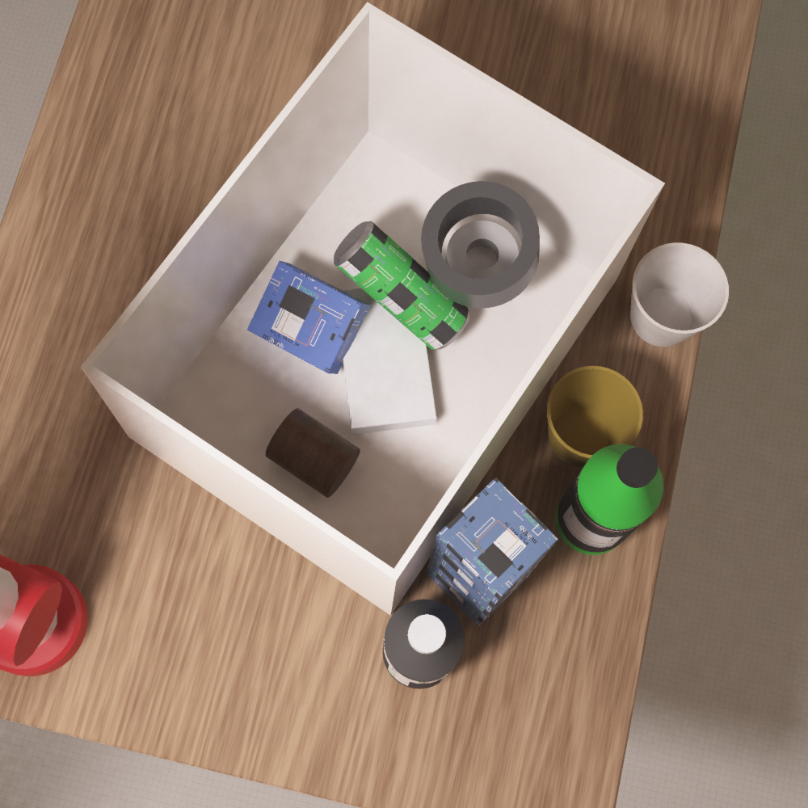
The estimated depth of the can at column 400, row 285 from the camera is 1.2 m.
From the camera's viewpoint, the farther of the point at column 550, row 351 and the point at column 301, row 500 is the point at column 301, row 500.
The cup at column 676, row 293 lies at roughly 1.3 m from the camera.
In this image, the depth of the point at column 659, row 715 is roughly 2.0 m.
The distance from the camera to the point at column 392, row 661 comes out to 1.1 m.
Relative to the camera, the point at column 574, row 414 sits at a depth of 1.3 m.
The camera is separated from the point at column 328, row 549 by 1.1 m.
